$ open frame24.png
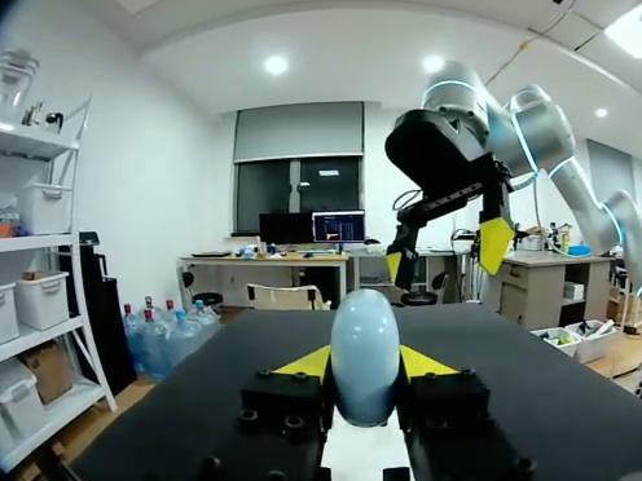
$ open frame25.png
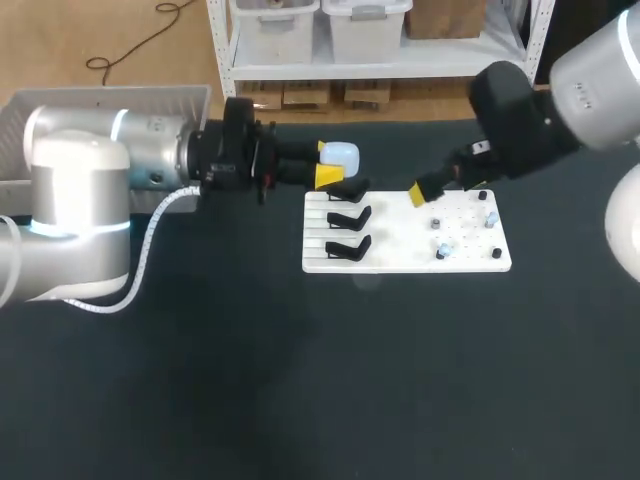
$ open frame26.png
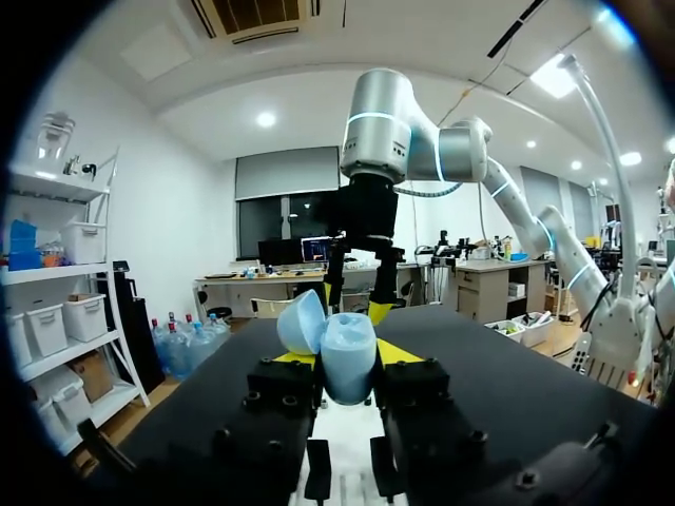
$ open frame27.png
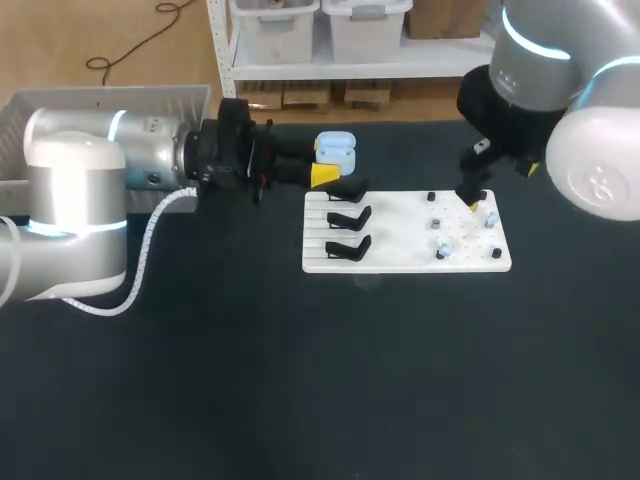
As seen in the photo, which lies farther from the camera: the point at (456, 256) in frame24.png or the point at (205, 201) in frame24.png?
point at (205, 201) in frame24.png
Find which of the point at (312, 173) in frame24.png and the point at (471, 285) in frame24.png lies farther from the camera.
point at (312, 173) in frame24.png
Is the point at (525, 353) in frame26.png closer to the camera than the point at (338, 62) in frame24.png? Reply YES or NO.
YES
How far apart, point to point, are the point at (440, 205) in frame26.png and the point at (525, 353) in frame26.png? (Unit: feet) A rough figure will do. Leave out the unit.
9
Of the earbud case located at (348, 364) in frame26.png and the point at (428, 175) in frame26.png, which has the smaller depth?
earbud case located at (348, 364) in frame26.png
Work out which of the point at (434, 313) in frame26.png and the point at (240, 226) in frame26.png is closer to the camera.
point at (434, 313) in frame26.png
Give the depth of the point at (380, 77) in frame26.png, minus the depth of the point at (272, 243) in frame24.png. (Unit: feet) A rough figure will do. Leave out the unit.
-8
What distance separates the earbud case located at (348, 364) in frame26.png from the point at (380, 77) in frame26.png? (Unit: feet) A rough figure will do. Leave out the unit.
1
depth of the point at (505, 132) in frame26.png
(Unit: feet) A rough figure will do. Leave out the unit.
7
